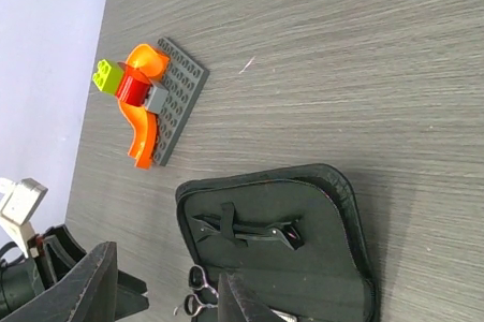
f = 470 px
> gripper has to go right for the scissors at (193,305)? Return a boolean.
True
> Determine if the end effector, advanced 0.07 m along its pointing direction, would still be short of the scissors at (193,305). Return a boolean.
True
